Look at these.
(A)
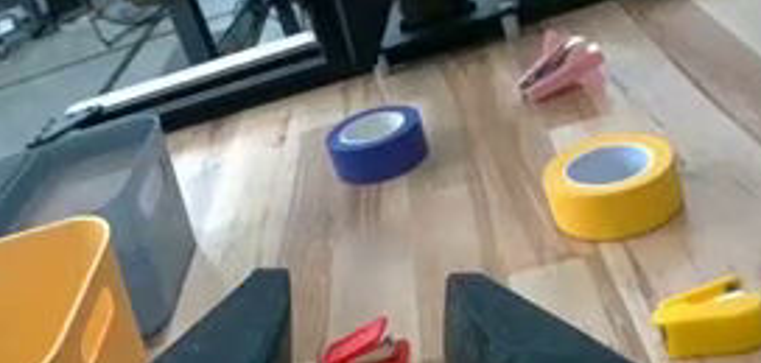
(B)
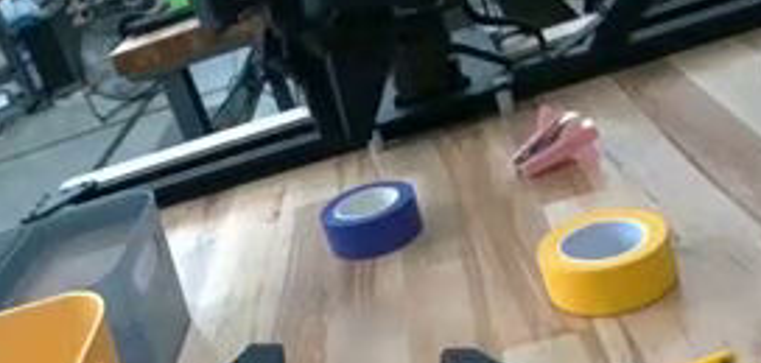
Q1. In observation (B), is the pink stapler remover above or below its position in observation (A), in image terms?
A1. below

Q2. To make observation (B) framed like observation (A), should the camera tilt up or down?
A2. down

